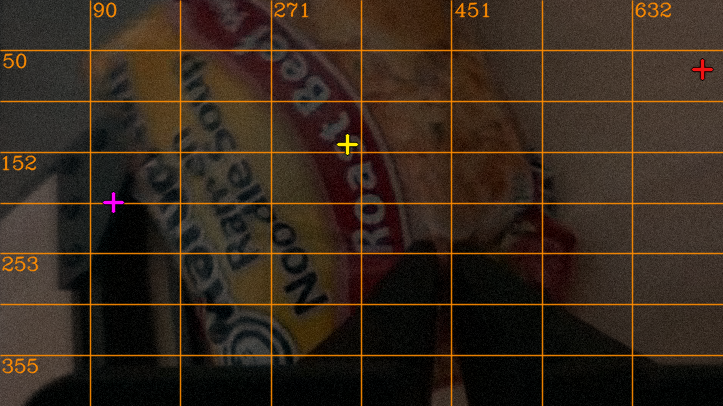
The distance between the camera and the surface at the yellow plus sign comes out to 11.1 centimetres.
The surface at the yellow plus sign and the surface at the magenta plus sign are 10.8 centimetres apart.
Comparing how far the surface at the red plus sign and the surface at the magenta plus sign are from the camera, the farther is the surface at the magenta plus sign.
